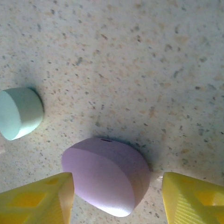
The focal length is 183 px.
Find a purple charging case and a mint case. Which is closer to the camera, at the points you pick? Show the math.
Purple charging case: at (105, 172), depth ~ 9.9 cm
Mint case: at (16, 112), depth ~ 14.5 cm
Compare the depths: 9.9 < 14.5
Closer to the camera: purple charging case
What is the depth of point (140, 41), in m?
0.092
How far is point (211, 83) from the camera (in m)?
0.078
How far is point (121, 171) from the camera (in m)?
0.092
